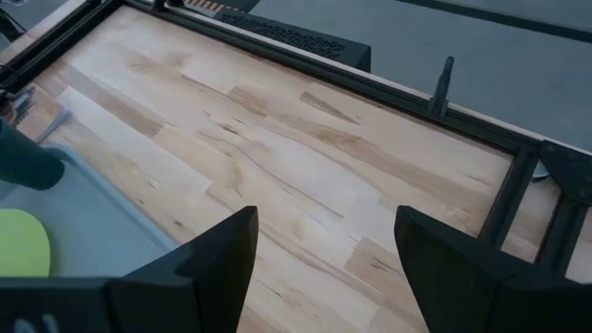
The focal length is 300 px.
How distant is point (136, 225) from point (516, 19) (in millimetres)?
1992

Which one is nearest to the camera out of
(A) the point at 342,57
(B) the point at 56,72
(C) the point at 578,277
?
(C) the point at 578,277

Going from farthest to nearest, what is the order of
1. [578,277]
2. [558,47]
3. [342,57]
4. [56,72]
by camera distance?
[558,47] > [342,57] > [56,72] > [578,277]

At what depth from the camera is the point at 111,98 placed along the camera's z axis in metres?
0.55

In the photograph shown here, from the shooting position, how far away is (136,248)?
1.301 ft

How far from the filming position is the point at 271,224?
0.38 m

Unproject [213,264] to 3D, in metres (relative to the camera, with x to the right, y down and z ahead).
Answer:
(-0.020, 0.022, 0.067)

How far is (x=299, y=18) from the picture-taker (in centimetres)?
190.5

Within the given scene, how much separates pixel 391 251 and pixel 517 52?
1632 mm

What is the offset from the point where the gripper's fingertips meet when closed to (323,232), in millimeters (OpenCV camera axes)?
(18, 60, 255)

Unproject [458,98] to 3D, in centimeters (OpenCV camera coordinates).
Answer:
(74.6, -32.8, 139.7)

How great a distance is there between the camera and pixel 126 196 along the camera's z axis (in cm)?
44.2

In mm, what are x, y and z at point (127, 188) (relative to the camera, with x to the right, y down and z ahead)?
(-261, 30, 449)

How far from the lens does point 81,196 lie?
453 mm

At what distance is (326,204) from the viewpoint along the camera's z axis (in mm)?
381

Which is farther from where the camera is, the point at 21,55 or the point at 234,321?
the point at 21,55

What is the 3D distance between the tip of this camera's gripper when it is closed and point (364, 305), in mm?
254

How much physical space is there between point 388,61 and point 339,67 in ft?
4.14

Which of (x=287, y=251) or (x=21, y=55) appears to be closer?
(x=287, y=251)

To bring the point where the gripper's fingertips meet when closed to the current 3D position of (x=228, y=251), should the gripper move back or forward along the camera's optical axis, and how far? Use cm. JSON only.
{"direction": "back", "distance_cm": 3.3}

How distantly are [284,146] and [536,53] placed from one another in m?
1.64

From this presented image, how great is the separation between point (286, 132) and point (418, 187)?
0.651 ft

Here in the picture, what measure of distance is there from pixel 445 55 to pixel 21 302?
180.3cm

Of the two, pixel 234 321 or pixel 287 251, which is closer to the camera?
pixel 234 321

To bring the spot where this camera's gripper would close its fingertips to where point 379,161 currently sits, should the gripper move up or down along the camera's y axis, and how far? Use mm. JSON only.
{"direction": "up", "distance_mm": 28}

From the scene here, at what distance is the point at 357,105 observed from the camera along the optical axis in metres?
0.44

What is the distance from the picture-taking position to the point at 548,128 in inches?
49.37
